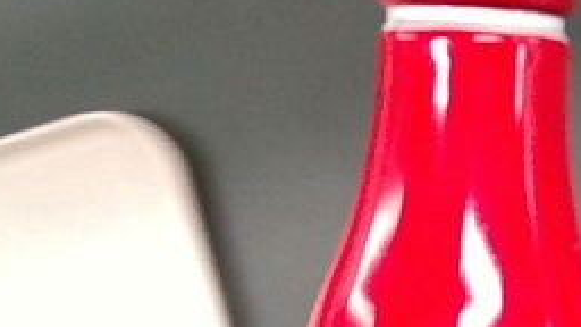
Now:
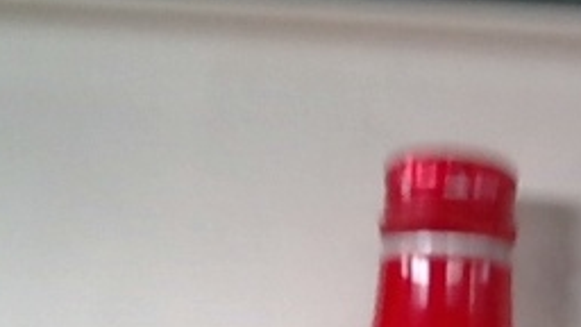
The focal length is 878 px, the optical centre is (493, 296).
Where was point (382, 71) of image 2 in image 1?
out of view
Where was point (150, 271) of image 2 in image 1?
out of view
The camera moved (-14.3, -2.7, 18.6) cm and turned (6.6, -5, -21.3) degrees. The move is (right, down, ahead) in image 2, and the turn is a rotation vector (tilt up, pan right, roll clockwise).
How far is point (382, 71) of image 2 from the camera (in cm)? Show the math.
Same point in image 1: out of view, so can't triangulate
Depth ≈ 22.7 cm
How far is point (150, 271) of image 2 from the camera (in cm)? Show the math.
Same point in image 1: out of view, so can't triangulate
Depth ≈ 22.9 cm
